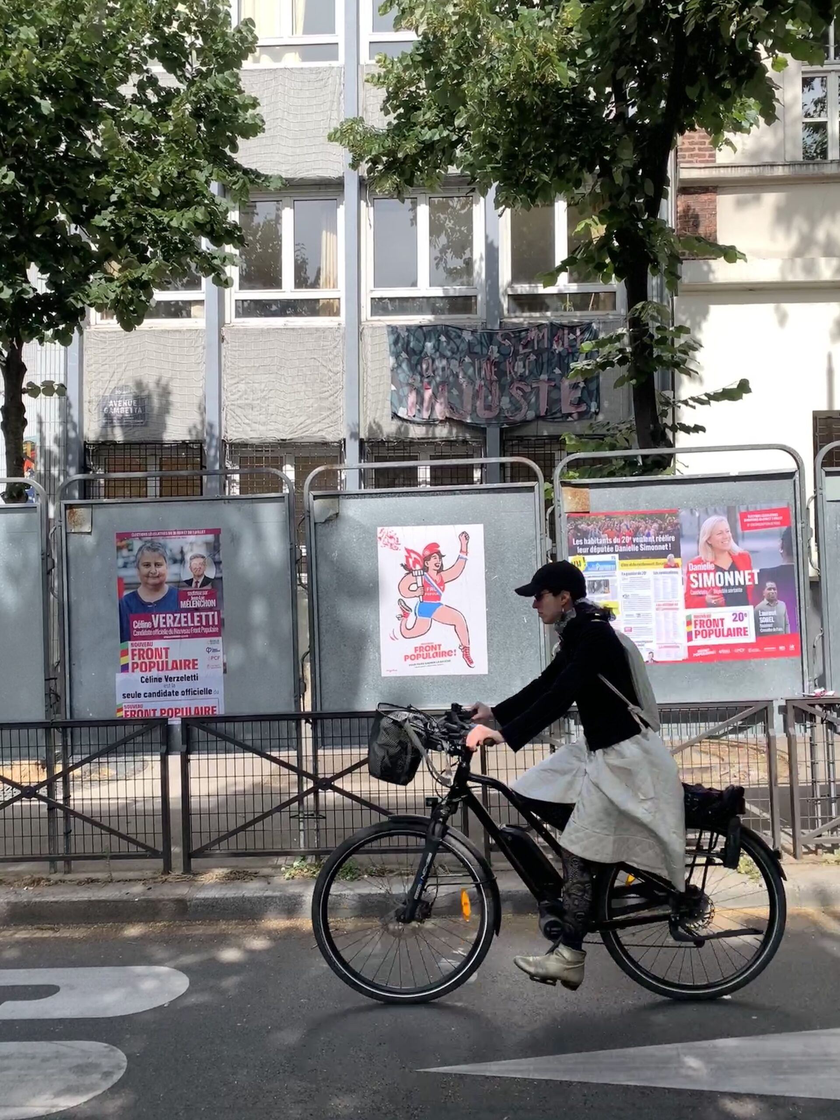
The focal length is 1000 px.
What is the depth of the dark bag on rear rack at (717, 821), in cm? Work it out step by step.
Endpoints: (730, 785), (730, 868)
True size ≈ 35.2 cm
Size in the image = 868 - 785 = 83 px
Distance = focal length · true size / size in the image = 1000 · 35.2 / 83 = 424.1 cm
